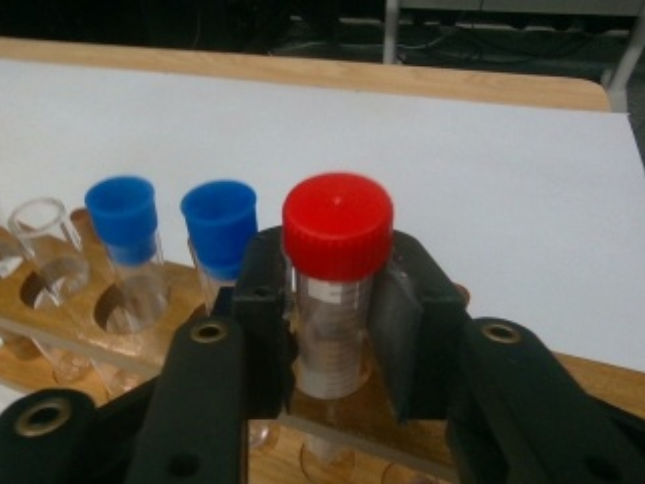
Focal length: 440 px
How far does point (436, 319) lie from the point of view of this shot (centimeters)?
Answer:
I'd say 7.3 centimeters.
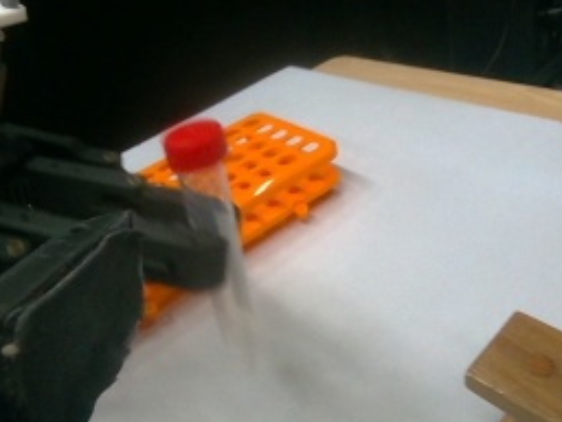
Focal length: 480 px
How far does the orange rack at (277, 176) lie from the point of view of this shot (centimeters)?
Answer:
I'd say 36.6 centimeters.
